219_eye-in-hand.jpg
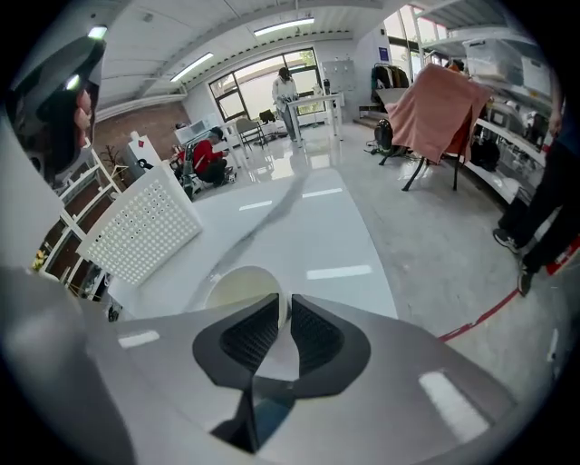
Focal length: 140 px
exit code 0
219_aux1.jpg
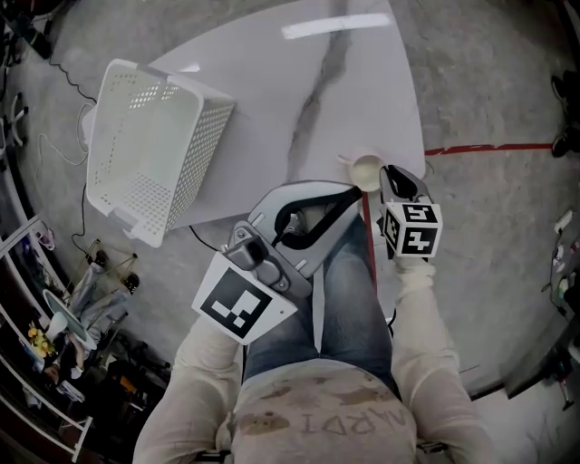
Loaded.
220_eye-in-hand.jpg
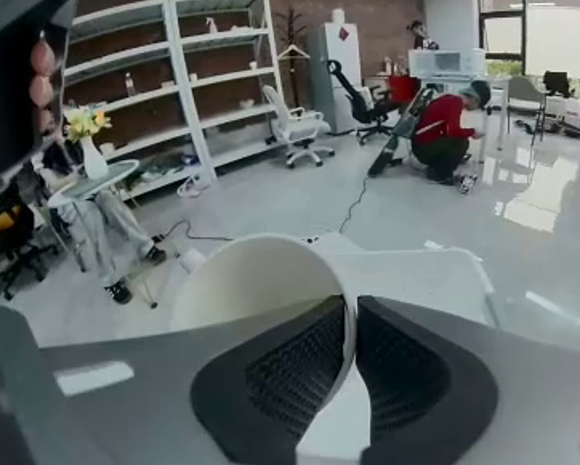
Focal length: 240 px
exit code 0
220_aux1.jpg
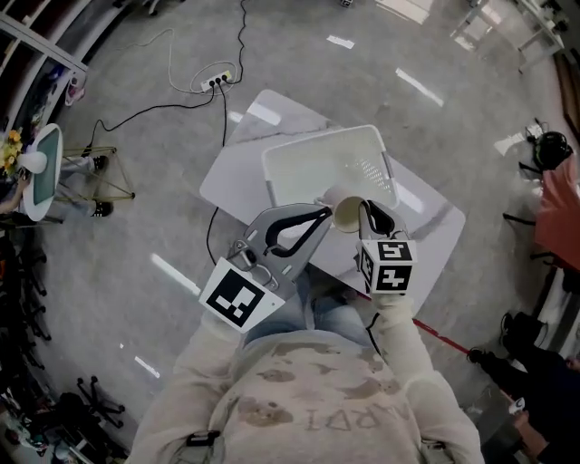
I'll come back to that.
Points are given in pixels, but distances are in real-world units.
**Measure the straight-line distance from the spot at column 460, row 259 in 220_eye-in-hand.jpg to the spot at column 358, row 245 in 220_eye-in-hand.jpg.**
1.07 meters

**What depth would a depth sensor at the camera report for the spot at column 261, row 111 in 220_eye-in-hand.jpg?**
2.57 meters

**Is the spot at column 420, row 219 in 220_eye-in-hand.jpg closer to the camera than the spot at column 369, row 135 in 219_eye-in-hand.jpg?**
yes

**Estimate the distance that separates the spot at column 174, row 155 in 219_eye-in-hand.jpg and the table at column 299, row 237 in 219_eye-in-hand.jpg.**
5.00 meters

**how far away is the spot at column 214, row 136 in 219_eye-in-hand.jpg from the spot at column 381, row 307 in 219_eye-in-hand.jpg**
2.28 meters

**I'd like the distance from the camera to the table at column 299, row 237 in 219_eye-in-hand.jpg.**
0.27 meters

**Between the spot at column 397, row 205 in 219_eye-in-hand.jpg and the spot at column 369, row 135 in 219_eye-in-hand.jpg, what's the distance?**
2.13 meters

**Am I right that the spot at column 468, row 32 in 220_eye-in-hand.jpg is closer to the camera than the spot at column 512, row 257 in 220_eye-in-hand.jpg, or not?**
no

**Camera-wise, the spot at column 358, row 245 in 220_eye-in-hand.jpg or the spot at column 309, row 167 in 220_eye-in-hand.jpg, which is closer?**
the spot at column 358, row 245 in 220_eye-in-hand.jpg

